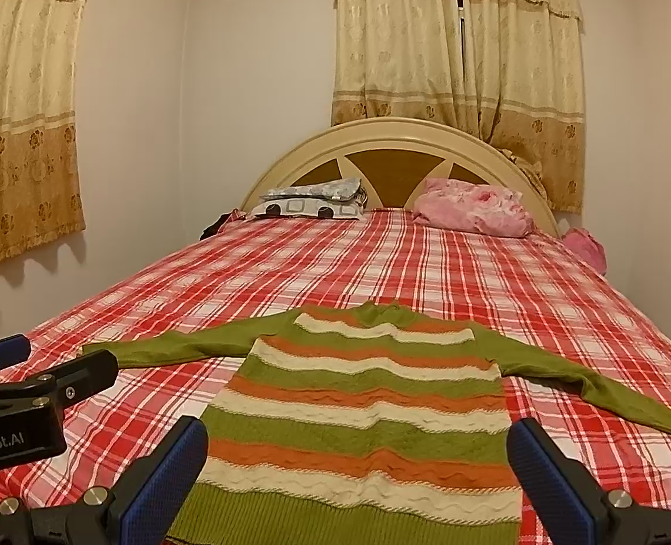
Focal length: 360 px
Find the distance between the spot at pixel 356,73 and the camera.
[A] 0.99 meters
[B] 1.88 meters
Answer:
[B] 1.88 meters
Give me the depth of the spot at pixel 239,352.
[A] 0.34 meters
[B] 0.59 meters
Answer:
[B] 0.59 meters
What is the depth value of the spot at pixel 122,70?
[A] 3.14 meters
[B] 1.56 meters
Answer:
[B] 1.56 meters
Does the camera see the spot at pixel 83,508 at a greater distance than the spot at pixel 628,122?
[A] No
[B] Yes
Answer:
[A] No
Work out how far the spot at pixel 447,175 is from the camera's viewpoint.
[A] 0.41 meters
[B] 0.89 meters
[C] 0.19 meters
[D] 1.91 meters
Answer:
[D] 1.91 meters
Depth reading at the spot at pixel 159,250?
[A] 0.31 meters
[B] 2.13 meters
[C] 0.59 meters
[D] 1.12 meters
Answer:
[B] 2.13 meters
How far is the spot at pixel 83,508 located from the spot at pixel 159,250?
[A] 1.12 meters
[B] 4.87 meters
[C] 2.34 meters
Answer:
[C] 2.34 meters
